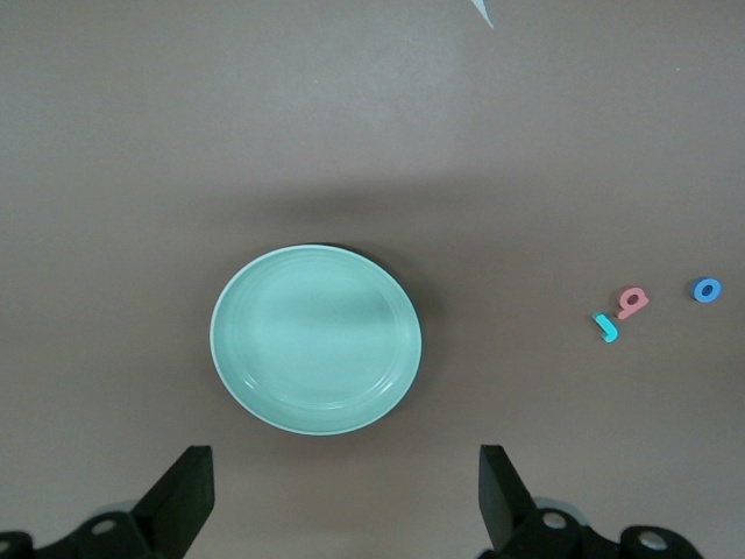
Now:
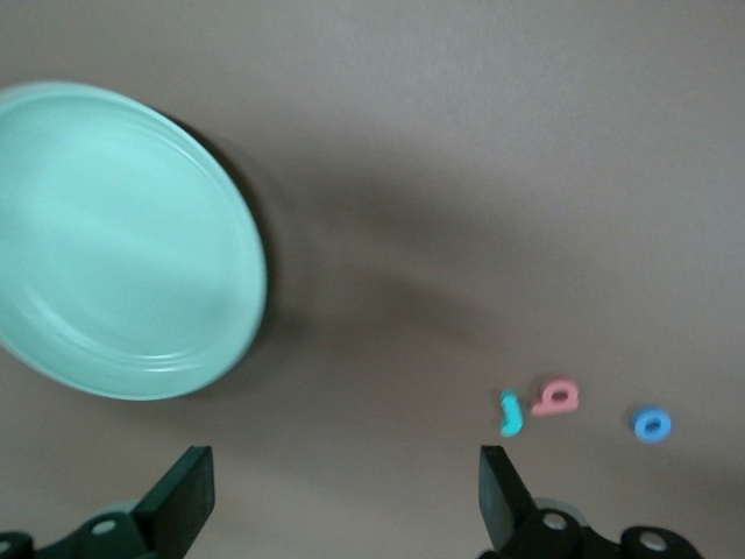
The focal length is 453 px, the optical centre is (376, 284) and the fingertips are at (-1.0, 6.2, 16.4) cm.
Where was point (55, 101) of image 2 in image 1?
[256, 266]
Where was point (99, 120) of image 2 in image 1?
[281, 264]
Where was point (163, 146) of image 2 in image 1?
[321, 262]
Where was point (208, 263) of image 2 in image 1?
[372, 321]
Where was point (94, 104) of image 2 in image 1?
[277, 257]
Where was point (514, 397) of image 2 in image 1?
[602, 314]
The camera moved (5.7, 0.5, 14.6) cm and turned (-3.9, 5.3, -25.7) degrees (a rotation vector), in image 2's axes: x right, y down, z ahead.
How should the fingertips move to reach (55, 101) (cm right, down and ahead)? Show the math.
Same point in image 1: (256, 266)
Lens distortion: small
Corrected for the turn = (256, 266) rotated by (3.9, -5.3, 25.7) degrees = (238, 173)
Disparity in x = 238 − 55 = 183 px
Pixels from centre = 238 − 376 = -138 px
Depth = (focal length × move right − pixels from centre × move ahead) ÷ disparity = (453 × 5.7 − (-138) × 14.6) ÷ 183 = (2582.1 − (-2014.8)) ÷ 183 = 4596.9 ÷ 183 = 25.1 cm
Right of the camera ≈ -18.0 cm
Down from the camera ≈ -10.3 cm
Offset = (right, down, depth) − fingertips = (-18.0, -10.3, 25.1) − (-1.0, 6.2, 16.4) = (-17.0, -16.5, 8.7) cm
Between the fingers? no
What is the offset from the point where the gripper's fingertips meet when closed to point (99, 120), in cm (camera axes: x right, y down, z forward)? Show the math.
Same point in image 1: (281, 264)
Lens distortion: small
Corrected for the turn = (281, 264) rotated by (3.9, -5.3, 25.7) degrees = (262, 183)
Disparity in x = 262 − 99 = 163 px
Pixels from centre = 262 − 376 = -114 px
Depth = (focal length × move right − pixels from centre × move ahead) ÷ disparity = (453 × 5.7 − (-114) × 14.6) ÷ 163 = (2582.1 − (-1664.4)) ÷ 163 = 4246.5 ÷ 163 = 26.1 cm
Right of the camera ≈ -16.2 cm
Down from the camera ≈ -9.5 cm
Offset = (right, down, depth) − fingertips = (-16.2, -9.5, 26.1) − (-1.0, 6.2, 16.4) = (-15.2, -15.7, 9.7) cm
Between the fingers? no
